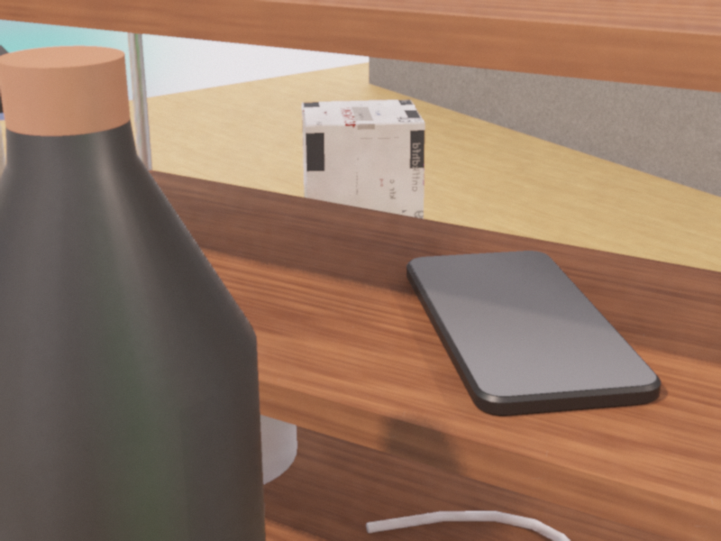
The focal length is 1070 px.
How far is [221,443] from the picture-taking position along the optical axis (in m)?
0.271

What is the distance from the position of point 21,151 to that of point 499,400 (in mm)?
205

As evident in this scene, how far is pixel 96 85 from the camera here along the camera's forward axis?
0.252 meters

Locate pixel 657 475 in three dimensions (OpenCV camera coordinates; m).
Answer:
(0.099, 0.068, 0.358)

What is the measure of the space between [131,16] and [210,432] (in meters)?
0.194

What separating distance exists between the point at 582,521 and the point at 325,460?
0.512 ft

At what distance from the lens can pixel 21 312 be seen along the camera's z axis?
252mm

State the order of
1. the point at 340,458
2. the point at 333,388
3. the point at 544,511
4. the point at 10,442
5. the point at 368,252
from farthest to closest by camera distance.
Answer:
the point at 340,458, the point at 544,511, the point at 368,252, the point at 333,388, the point at 10,442

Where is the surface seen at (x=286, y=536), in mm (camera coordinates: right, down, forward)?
(-40, 142, 575)

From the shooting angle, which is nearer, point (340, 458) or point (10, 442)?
point (10, 442)

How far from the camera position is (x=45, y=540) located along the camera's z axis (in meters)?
0.259

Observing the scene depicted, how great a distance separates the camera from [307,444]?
2.179 feet

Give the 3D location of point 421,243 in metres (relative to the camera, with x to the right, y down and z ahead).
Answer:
(0.032, -0.014, 0.570)

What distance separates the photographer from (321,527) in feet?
1.909

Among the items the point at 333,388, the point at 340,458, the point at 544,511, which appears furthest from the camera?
the point at 340,458

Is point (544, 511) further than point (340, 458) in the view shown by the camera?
No

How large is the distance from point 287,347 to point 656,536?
0.817ft

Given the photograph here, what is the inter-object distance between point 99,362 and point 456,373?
0.204 metres

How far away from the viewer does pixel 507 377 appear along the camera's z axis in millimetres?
407

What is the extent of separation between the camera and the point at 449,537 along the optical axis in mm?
573

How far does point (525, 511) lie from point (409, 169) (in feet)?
0.733

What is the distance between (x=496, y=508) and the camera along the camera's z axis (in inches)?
23.53

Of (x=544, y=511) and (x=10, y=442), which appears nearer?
(x=10, y=442)
